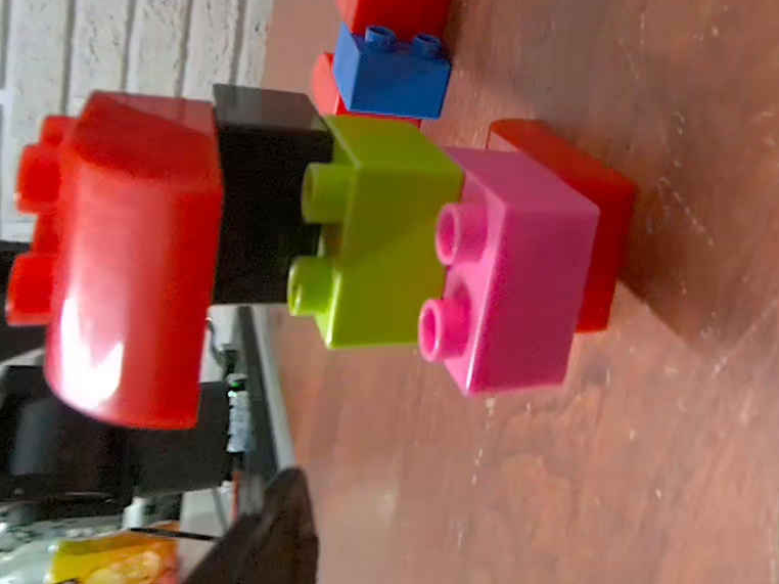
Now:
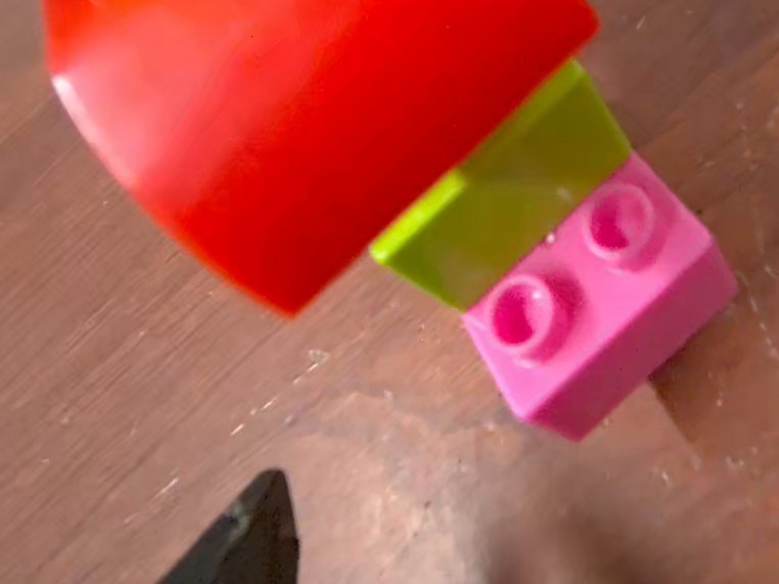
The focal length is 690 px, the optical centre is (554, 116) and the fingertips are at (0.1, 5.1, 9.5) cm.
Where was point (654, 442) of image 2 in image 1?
[660, 347]
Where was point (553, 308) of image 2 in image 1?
[446, 315]
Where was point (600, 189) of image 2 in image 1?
[439, 215]
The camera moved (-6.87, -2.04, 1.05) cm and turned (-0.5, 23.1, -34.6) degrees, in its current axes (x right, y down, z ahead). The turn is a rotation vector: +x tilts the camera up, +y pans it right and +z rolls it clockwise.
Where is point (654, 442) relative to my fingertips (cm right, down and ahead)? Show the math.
Match in image 1: (660, 347)
Lens distortion: small
Corrected for the turn = (660, 347) rotated by (0.5, -23.1, 34.6) degrees = (234, 289)
Disparity in x = 234 - 654 = -420 px
Pixels from centre = 234 - 554 = -320 px
Depth = (focal length · move right - pixels from centre · move ahead) / disparity = (690 · (-6.87) - (-320) · 1.05) / (-420) = (-4740.3 - (-336)) / (-420) = -4404.3 / (-420) = 10.5 cm
Right of the camera ≈ 1.5 cm
Down from the camera ≈ 4.6 cm
From the fingertips = (right, down, depth) - fingertips = (1.5, 4.6, 10.5) - (0.1, 5.1, 9.5) = (1.4, -0.5, 1.0) cm
Between the fingers? maybe
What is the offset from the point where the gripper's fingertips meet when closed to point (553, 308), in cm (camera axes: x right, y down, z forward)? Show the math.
Match in image 1: (446, 315)
Lens distortion: small
Corrected for the turn = (446, 315) rotated by (0.5, -23.1, 34.6) degrees = (21, 139)
Disparity in x = 21 - 553 = -532 px
Pixels from centre = 21 - 554 = -533 px
Depth = (focal length · move right - pixels from centre · move ahead) / disparity = (690 · (-6.87) - (-533) · 1.05) / (-532) = (-4740.3 - (-559.65)) / (-532) = -4180.65 / (-532) = 7.9 cm
Right of the camera ≈ 0.0 cm
Down from the camera ≈ 2.0 cm
From the fingertips = (right, down, depth) - fingertips = (0.0, 2.0, 7.9) - (0.1, 5.1, 9.5) = (-0.1, -3.1, -1.6) cm
Between the fingers? no
